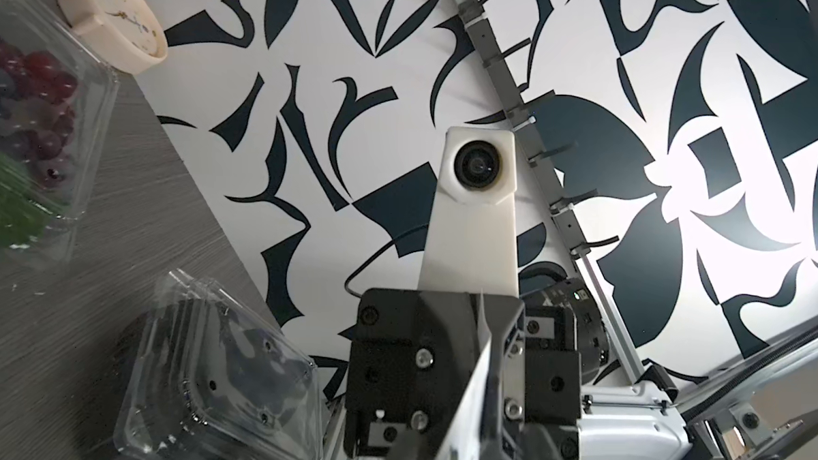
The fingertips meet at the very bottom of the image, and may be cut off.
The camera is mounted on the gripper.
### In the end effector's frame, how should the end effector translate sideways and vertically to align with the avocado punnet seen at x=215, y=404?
7.6 inches to the left, then 8.1 inches down.

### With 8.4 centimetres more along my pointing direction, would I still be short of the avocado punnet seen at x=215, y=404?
Yes.

